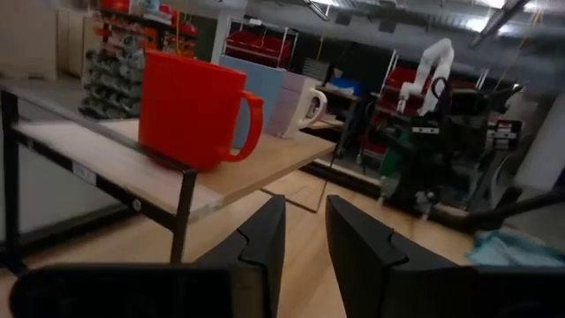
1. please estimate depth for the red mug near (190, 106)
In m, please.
~0.223 metres
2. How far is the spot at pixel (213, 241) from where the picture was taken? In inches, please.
~15.6 inches
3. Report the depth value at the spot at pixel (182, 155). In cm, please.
~24.1 centimetres
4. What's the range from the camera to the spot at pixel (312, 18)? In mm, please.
~4834 millimetres
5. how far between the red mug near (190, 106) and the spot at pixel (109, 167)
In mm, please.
~77 millimetres
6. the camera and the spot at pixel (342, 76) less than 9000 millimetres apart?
Yep
